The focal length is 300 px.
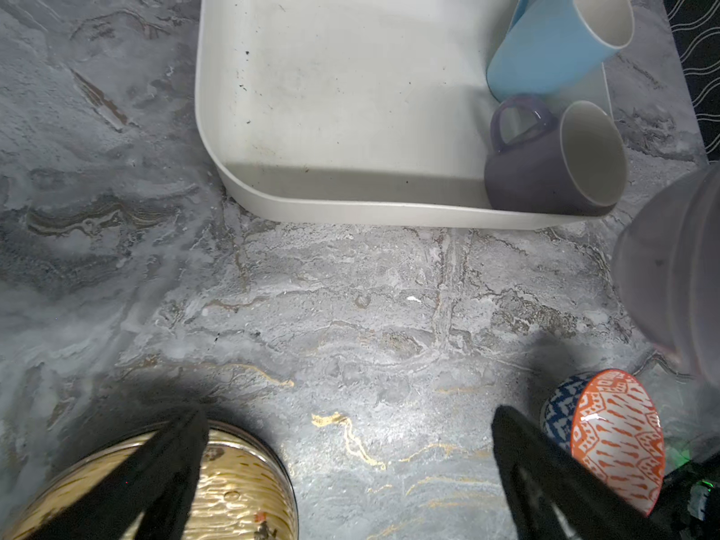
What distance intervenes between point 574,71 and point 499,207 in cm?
13.0

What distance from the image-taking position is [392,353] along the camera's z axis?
27.1cm

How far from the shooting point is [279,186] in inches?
9.72

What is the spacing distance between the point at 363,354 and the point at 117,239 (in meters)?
0.200

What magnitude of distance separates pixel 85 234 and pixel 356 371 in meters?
0.217

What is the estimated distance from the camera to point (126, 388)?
0.200m

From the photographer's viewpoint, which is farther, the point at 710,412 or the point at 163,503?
the point at 710,412

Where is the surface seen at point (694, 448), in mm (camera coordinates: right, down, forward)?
(415, 207, 400)

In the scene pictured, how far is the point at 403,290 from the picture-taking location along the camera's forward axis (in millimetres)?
281

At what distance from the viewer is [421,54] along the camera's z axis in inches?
12.44

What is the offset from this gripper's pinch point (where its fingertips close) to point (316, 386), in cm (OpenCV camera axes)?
(-3.2, 4.0, 14.8)

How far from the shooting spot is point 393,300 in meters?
0.277

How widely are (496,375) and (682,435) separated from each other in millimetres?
294

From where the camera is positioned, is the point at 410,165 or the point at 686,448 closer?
the point at 410,165

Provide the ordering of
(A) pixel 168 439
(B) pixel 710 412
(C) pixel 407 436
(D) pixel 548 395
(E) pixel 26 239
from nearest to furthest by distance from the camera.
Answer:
1. (A) pixel 168 439
2. (E) pixel 26 239
3. (C) pixel 407 436
4. (D) pixel 548 395
5. (B) pixel 710 412

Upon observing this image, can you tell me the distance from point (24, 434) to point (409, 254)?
0.953ft

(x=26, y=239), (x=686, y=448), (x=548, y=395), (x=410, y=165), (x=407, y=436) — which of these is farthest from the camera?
(x=686, y=448)

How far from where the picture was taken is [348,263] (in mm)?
265

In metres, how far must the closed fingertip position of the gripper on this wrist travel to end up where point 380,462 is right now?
0.191

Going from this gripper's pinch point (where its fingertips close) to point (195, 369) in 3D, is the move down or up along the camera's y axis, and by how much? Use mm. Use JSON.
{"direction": "down", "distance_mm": 20}

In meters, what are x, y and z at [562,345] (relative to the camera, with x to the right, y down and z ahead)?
(0.222, 0.077, 0.343)

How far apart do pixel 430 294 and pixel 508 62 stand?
0.239 m

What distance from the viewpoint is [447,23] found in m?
0.335

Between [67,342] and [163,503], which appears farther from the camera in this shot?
[67,342]

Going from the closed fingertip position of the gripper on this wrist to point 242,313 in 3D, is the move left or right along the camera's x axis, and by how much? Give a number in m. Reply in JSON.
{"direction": "left", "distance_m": 0.086}

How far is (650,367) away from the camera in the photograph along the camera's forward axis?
39.0 cm

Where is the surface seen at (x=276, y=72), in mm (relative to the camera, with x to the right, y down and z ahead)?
(-73, -162, 256)
